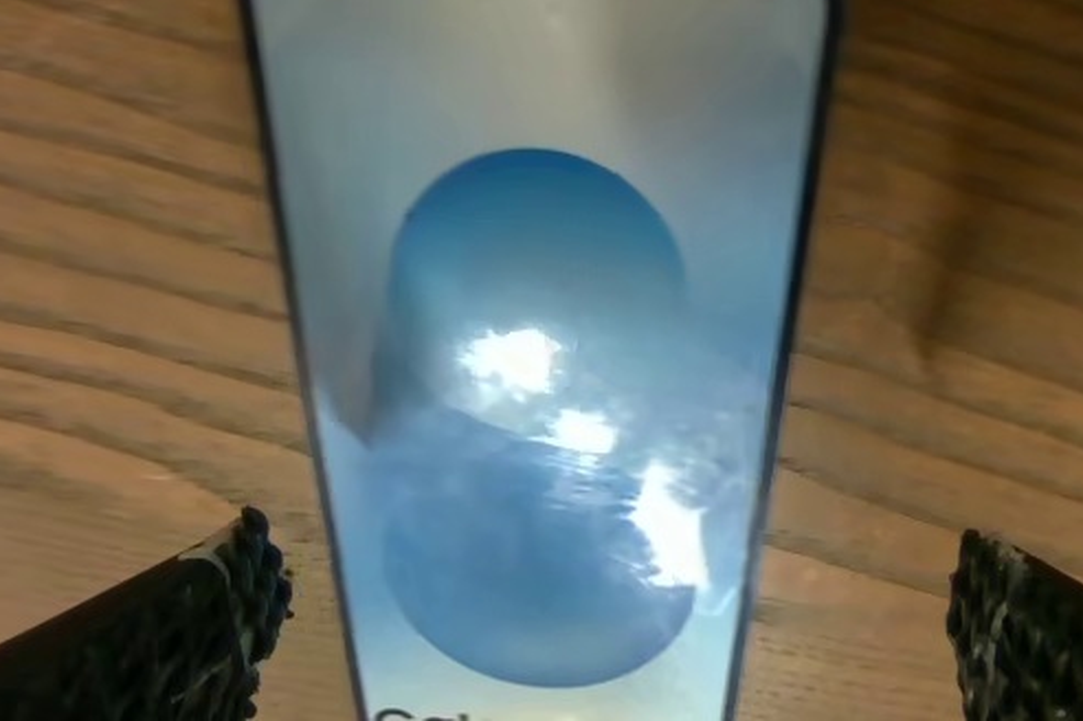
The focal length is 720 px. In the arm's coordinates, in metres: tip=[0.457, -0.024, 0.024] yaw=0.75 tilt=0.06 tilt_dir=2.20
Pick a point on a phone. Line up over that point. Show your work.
Phone: pixel (543, 93)
Where the gripper would land: (614, 480)
Gap right in the picture ≈ -0.010 m
Gap up in the picture ≈ 0.060 m
Picture right, in the arm's axes = (cos(yaw), sin(yaw)) = (cos(0.75), sin(0.75)) = (0.732, 0.682)
Picture up, in the arm's axes = (-sin(yaw), cos(yaw)) = (-0.682, 0.732)
Move = gap right * picture right + gap up * picture up = -0.010 * (0.732, 0.682) + 0.060 * (-0.682, 0.732) = (-0.048, 0.037) m
Target = tip + move = (0.457, -0.024) + (-0.048, 0.037) = (0.409, 0.013) m
Length of the move = sqrt((-0.048)^2 + 0.037^2) = 0.061 m
Lined up before the move (within 0.02 m)? 0.061 >= 0.02, so no
